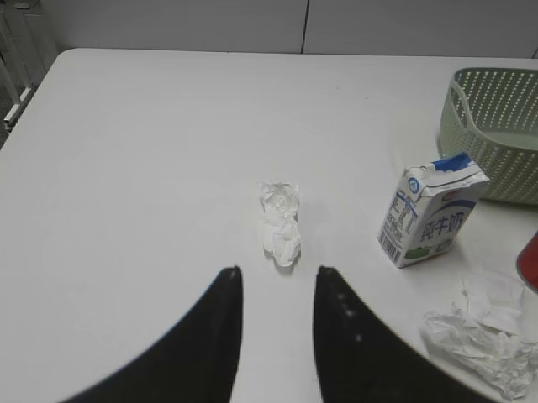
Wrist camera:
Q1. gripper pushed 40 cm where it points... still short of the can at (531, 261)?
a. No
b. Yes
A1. a. No

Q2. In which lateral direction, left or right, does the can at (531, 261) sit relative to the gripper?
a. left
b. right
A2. b. right

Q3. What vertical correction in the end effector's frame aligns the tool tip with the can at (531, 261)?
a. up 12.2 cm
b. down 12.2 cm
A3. b. down 12.2 cm

